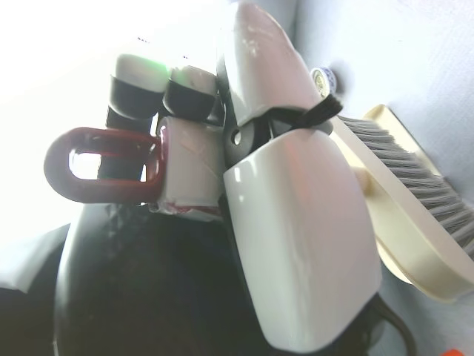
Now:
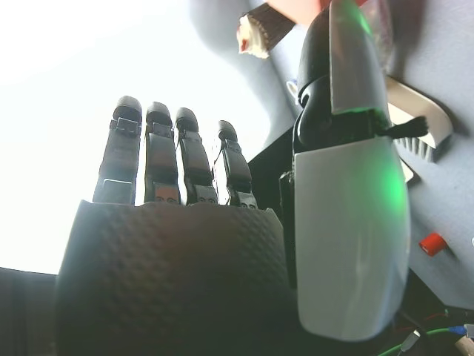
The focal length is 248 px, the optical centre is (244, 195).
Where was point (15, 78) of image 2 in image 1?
out of view
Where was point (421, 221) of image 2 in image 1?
[441, 318]
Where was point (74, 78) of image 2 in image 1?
out of view
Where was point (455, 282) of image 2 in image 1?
out of view
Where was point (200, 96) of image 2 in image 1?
[183, 55]
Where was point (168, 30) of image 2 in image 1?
out of view
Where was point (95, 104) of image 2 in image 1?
out of view
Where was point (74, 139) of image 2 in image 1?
out of view
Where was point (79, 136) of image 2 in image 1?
out of view
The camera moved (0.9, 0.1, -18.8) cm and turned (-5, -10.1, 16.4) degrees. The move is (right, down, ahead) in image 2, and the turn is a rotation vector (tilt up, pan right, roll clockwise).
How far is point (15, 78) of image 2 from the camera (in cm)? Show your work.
In image 1: out of view, so can't triangulate
Depth by eye ~ 41.3 cm
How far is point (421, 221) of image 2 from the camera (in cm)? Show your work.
In image 1: (441, 318)
Lens distortion: too large to triangulate
Depth by eye ~ 45.9 cm
